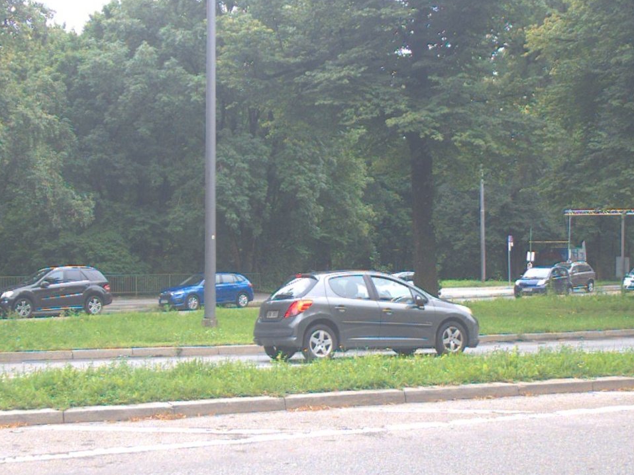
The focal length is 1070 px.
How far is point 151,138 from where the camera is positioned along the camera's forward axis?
53.8 m

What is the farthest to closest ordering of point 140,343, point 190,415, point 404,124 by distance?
1. point 404,124
2. point 140,343
3. point 190,415

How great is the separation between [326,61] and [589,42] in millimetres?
8073

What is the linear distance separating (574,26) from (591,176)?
18.3ft

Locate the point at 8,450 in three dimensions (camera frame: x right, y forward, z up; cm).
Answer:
(-245, 841, -162)

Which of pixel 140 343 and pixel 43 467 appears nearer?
pixel 43 467

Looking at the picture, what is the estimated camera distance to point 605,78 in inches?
1221

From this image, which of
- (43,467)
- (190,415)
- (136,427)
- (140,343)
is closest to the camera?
(43,467)

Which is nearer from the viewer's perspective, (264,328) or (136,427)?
(136,427)

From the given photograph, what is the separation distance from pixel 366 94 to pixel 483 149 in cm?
478

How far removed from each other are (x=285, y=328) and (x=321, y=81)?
11368 millimetres

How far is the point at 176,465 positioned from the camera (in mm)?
7957

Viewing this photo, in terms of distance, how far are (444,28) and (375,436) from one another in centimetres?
2033

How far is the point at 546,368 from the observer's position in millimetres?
12714

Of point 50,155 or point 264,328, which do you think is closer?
point 264,328

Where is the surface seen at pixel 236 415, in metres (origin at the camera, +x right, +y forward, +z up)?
(-0.80, 10.49, -1.68)

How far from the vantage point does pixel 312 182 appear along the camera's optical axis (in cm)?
5137

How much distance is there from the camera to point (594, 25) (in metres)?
27.4

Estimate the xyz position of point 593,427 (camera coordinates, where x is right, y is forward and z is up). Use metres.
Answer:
(2.58, 10.05, -1.69)

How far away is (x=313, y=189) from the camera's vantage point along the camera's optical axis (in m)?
51.5

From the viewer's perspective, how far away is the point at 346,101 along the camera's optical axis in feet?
88.6

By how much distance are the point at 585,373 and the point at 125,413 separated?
574 centimetres

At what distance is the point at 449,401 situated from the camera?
454 inches
